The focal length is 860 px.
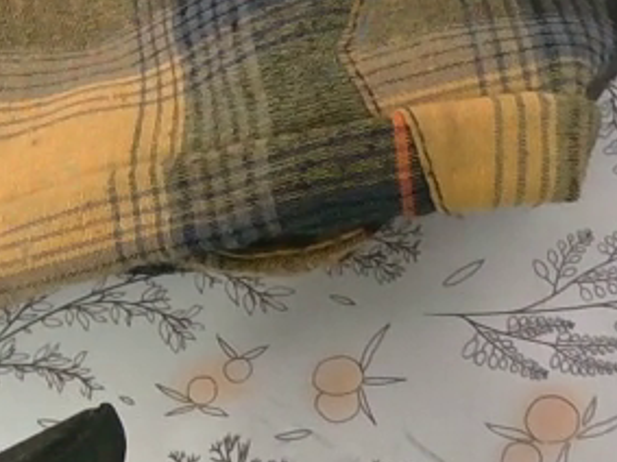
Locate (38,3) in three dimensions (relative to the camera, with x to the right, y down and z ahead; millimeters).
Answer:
(-53, -44, 181)

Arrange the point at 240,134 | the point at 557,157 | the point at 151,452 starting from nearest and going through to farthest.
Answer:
the point at 557,157, the point at 240,134, the point at 151,452

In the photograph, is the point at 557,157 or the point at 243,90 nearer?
the point at 557,157

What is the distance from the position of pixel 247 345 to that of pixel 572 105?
3.64 inches

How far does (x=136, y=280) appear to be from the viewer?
0.669 feet

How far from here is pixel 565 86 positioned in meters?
0.142

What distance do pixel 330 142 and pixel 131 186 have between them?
34 millimetres

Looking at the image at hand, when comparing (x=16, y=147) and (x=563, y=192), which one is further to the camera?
(x=16, y=147)

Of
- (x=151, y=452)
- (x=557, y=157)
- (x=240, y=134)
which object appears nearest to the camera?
(x=557, y=157)

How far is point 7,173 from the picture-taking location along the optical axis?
16.8 cm

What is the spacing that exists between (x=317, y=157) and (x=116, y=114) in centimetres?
4.8

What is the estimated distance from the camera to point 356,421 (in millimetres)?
185

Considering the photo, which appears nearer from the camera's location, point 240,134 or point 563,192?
point 563,192

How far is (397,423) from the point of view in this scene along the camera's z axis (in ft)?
0.601

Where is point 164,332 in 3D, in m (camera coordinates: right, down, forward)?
(-0.032, 0.023, 0.198)

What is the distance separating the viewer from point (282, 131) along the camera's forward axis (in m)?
0.154

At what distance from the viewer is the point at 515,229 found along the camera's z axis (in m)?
0.197

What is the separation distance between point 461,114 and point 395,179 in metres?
0.015

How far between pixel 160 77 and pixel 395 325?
0.237ft

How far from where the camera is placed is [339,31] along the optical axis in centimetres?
15.7

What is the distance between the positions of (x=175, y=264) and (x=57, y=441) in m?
0.045

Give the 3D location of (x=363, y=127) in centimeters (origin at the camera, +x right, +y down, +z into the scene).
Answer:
(0.9, -1.6, 14.1)

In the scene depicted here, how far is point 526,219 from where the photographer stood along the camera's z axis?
0.198 meters
